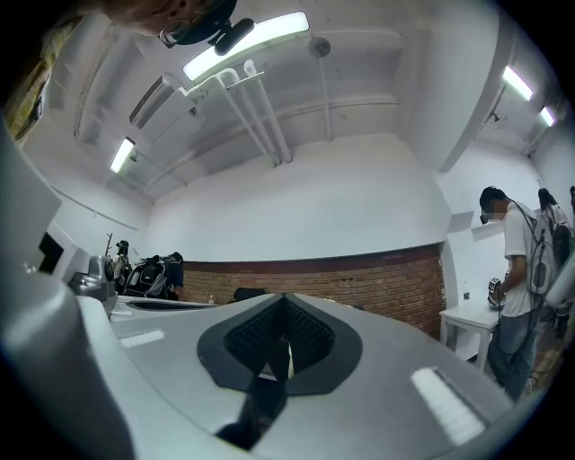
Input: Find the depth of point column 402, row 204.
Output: It's 1180 mm away.
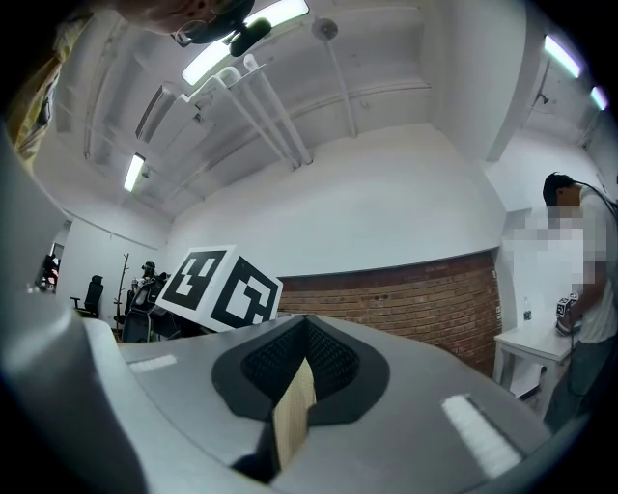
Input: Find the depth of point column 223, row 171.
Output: It's 2067 mm away.
